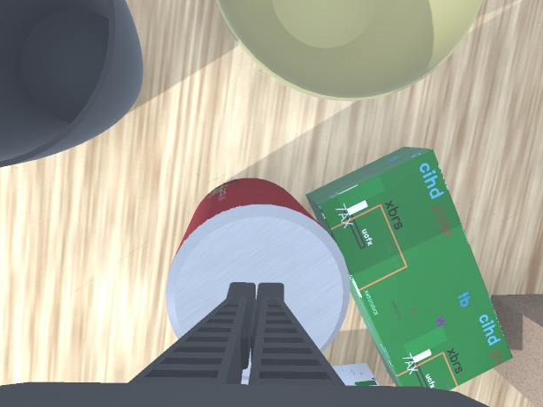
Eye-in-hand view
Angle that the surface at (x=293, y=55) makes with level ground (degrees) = 46 deg
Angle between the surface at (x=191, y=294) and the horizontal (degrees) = 0 deg
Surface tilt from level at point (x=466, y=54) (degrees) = 0 deg
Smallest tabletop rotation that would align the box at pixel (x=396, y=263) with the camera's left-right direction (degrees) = 65 deg
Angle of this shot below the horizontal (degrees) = 79 deg
